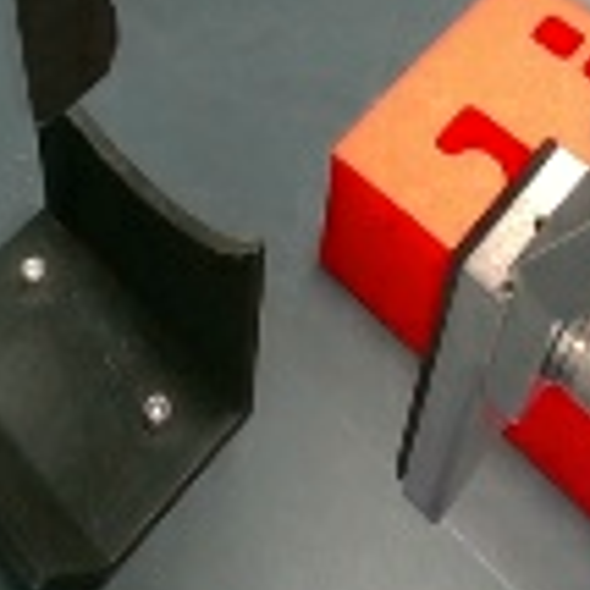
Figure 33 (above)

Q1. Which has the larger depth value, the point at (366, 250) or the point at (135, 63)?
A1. The point at (135, 63).

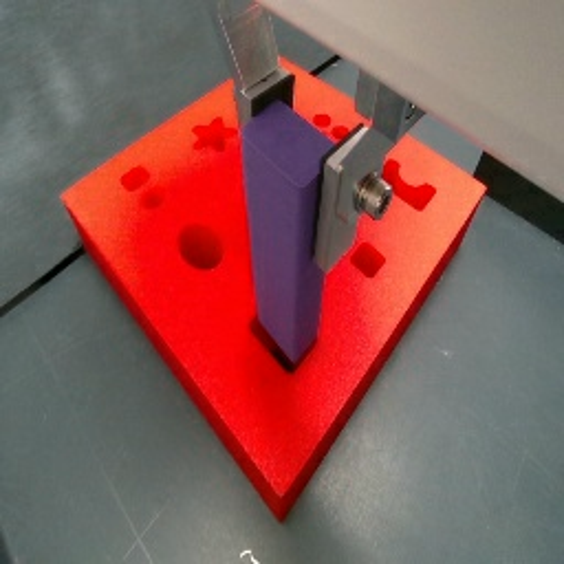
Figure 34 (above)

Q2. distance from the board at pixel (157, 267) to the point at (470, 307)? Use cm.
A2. Straight line: 23.6 cm.

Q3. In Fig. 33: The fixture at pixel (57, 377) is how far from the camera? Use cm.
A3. Maybe 33.3 cm.

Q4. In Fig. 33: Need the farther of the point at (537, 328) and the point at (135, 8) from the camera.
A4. Probably the point at (135, 8).

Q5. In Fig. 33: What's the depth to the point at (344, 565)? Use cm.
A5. Close to 31.4 cm.

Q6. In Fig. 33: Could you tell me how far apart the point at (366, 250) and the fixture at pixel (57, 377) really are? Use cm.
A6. Somewhere around 13.0 cm.

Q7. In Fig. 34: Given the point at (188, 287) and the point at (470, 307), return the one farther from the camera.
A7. It would be the point at (470, 307).

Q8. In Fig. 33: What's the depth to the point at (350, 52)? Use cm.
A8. I'd say 45.9 cm.

